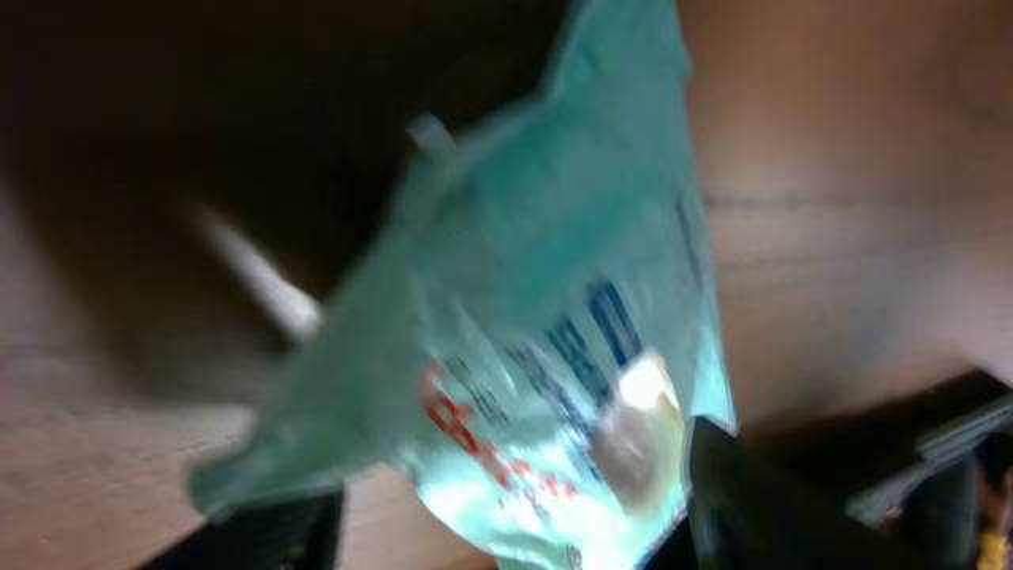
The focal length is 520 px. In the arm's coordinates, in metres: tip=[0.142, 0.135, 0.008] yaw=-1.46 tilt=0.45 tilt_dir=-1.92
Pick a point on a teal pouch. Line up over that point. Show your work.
Teal pouch: pixel (538, 301)
Where the gripper would land: (500, 471)
Offset right in the picture ≈ 0.001 m
Offset up in the picture ≈ 0.046 m
Picture right, in the arm's axes = (cos(yaw), sin(yaw)) = (cos(-1.46), sin(-1.46)) = (0.111, -0.994)
Picture up, in the arm's axes = (-sin(yaw), cos(yaw)) = (0.994, 0.111)
Move = offset right × picture right + offset up × picture up = 0.001 × (0.111, -0.994) + 0.046 × (0.994, 0.111) = (0.046, 0.004) m
Goal = tip + move = (0.142, 0.135) + (0.046, 0.004) = (0.188, 0.139) m
Distance to move = √(0.046² + 0.004²) = 0.046 m
Lined up already (within 0.02 m)? 0.046 ≥ 0.02, so no
